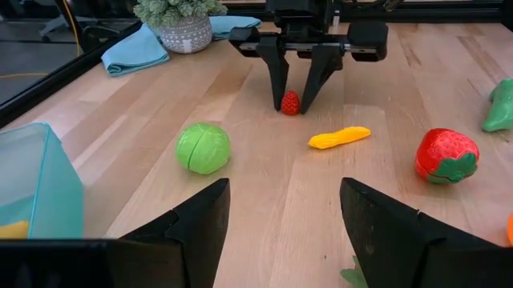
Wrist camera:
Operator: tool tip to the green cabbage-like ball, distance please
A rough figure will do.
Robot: ~14 cm
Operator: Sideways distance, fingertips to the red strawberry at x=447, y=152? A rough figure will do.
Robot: 14 cm right
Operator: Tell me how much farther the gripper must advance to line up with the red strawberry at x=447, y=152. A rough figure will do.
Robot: ~9 cm
